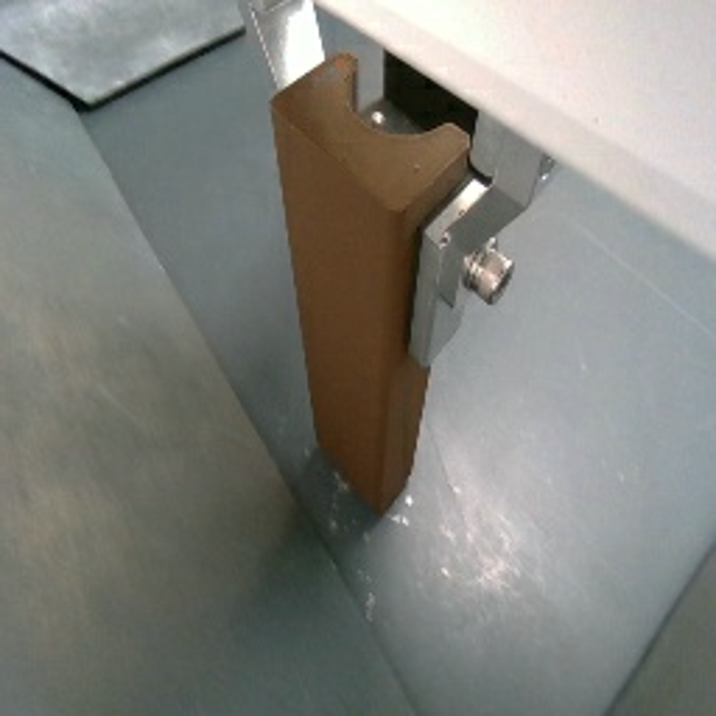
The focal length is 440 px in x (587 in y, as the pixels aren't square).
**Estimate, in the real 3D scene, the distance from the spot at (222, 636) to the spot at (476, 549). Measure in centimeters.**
~12.7 cm

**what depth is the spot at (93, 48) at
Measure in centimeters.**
~39.9 cm

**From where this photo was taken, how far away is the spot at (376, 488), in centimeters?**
~20.1 cm

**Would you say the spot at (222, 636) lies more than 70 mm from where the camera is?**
Yes

